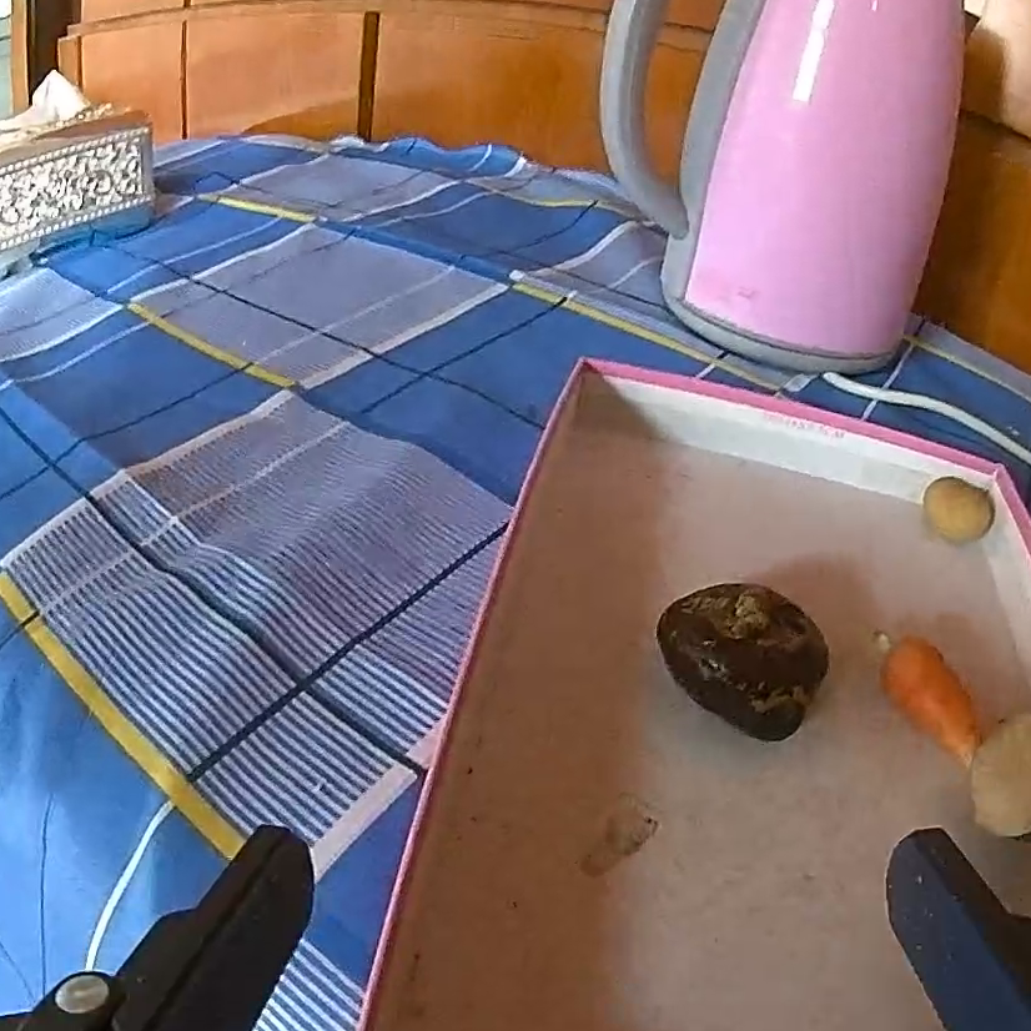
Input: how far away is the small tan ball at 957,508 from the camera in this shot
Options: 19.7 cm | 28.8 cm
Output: 28.8 cm
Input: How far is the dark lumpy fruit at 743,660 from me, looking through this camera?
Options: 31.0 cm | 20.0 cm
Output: 20.0 cm
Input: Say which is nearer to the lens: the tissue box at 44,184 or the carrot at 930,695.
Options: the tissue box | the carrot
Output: the carrot
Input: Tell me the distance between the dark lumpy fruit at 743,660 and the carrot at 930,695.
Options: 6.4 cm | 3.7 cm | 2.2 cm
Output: 6.4 cm
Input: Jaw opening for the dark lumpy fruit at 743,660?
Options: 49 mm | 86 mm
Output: 49 mm
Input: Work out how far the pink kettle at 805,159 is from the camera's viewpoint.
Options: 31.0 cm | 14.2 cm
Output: 31.0 cm
